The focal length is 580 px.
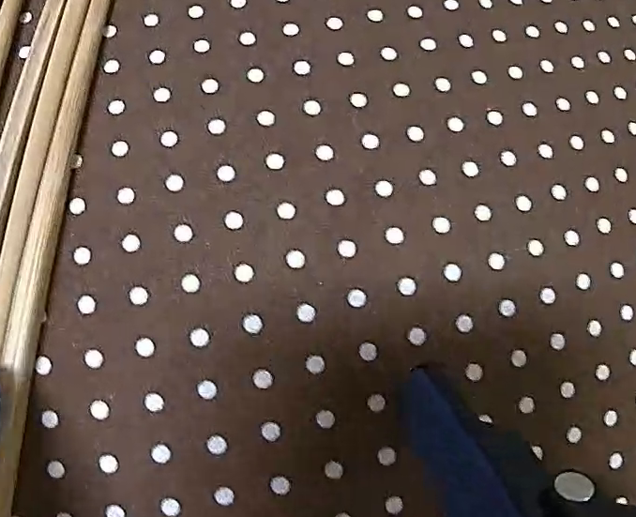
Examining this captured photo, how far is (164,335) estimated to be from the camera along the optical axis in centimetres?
12.1

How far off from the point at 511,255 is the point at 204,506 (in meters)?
0.09

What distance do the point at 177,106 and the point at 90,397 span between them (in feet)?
0.23

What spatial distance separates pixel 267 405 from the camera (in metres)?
0.12

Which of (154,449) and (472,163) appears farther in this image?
(472,163)

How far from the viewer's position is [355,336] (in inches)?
5.00

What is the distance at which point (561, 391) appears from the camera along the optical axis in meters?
0.13

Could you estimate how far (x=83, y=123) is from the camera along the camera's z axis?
129mm

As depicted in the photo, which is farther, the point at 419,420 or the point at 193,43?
the point at 193,43

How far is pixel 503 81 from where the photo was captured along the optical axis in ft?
0.48

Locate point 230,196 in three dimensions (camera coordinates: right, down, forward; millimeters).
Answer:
(-20, -14, 130)

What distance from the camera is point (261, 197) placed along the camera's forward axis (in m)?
0.13

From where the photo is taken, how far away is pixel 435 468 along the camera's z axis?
102 millimetres

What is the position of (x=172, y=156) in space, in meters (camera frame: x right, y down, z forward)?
(-0.034, -0.024, 0.130)

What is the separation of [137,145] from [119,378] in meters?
0.05

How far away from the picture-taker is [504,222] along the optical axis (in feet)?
0.45

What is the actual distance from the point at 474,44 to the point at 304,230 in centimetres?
7.3

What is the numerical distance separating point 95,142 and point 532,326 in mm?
114

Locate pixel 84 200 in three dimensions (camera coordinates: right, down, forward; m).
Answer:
(-0.053, -0.013, 0.125)

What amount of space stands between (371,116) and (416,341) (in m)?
0.06

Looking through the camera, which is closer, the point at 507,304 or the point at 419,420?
the point at 419,420
